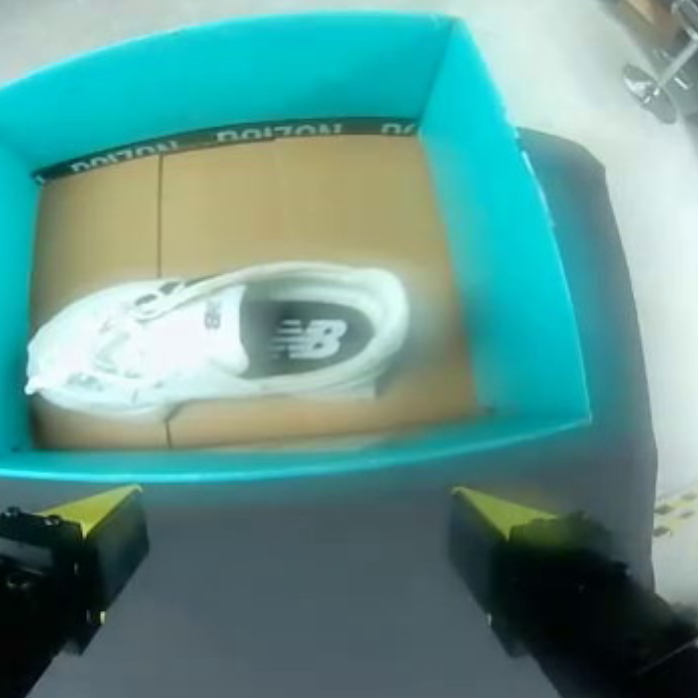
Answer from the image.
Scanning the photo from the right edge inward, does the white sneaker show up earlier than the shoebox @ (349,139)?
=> no
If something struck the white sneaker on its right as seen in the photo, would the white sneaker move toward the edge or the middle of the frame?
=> the edge
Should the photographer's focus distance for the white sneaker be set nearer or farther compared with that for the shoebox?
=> nearer
